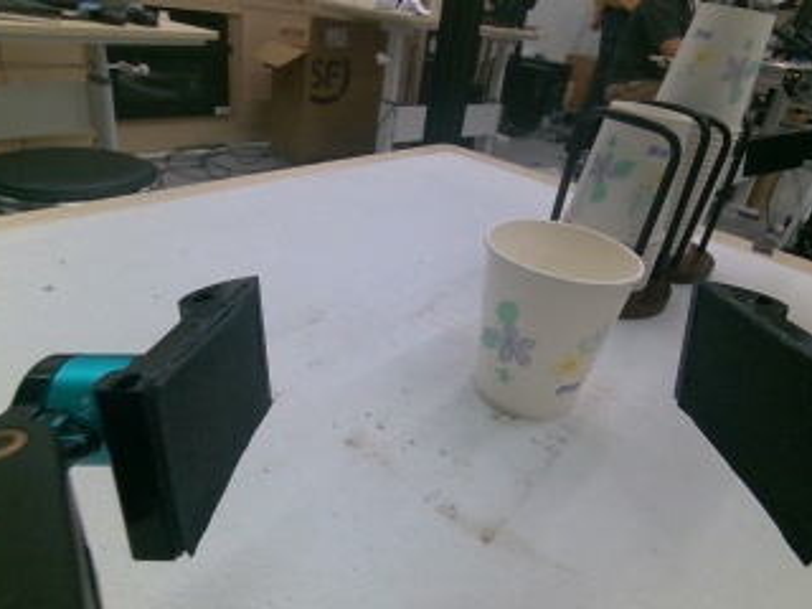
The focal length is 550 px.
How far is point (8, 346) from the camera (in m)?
0.26
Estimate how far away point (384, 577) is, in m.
0.19
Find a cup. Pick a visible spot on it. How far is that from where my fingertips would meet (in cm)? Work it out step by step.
Where the fingertips would meet: pixel (470, 340), depth ≈ 11.4 cm
Cup: pixel (534, 369), depth ≈ 25.6 cm
Forward = object depth - fingertip depth = 25.6 - 11.4 = 14.2 cm
Right of the fingertips ≈ 4.1 cm
Down from the fingertips ≈ 2.3 cm
Straight-line distance = √(forward² + right² + down²) = √(14.2² + 4.1² + 2.3²) = 15.0 cm
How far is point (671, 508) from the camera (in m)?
0.23
